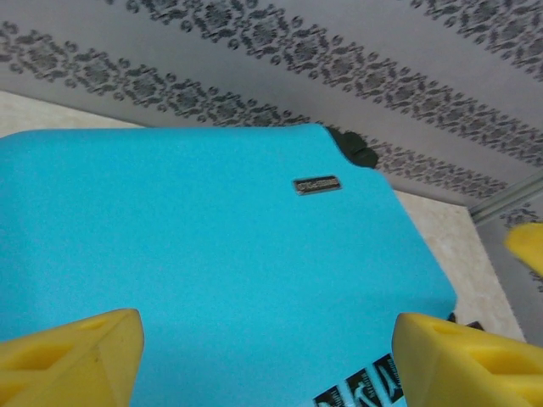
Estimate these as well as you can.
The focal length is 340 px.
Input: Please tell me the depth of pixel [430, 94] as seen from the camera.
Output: 20.3in or so.
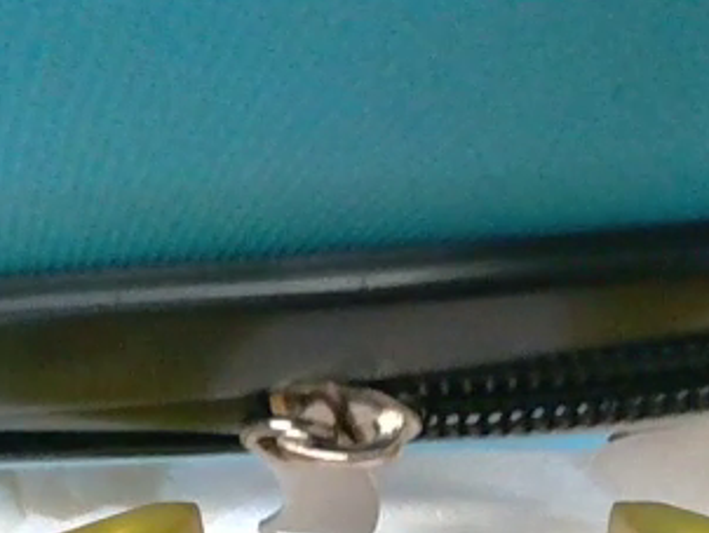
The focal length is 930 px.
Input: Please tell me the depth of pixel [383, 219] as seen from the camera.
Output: 2.8in or so.
